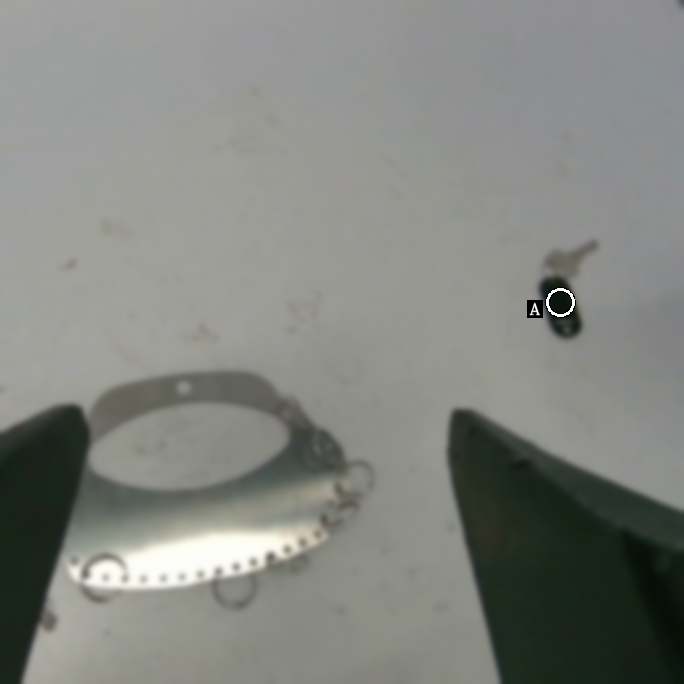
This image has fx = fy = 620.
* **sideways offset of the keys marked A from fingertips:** 19.8cm right.
